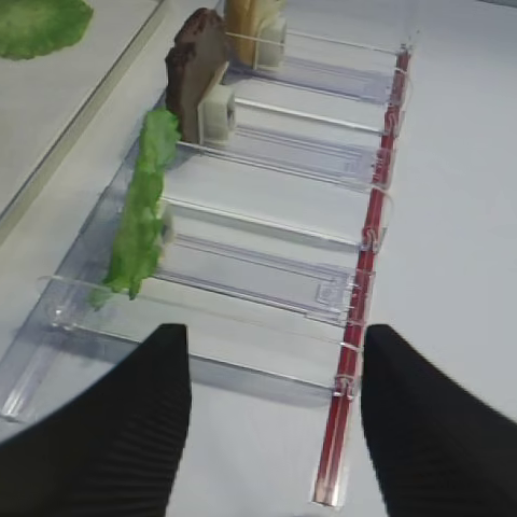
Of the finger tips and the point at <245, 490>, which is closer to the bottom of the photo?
The point at <245, 490> is nearer the bottom of the photo than the finger tips.
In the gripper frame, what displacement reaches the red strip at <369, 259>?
Go 62mm right, 72mm down and 219mm forward.
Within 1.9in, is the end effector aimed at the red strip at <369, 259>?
nope
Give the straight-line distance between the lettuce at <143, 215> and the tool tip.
Looks like 144mm.
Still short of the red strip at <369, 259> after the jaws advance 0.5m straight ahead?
nope
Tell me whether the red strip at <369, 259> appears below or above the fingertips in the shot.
In the shot, the red strip at <369, 259> is above the fingertips.
